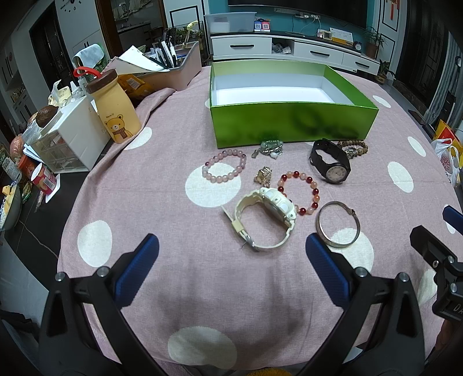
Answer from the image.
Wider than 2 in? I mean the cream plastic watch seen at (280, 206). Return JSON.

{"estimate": true}

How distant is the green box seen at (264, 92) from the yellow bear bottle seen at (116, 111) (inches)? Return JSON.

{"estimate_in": 12.2}

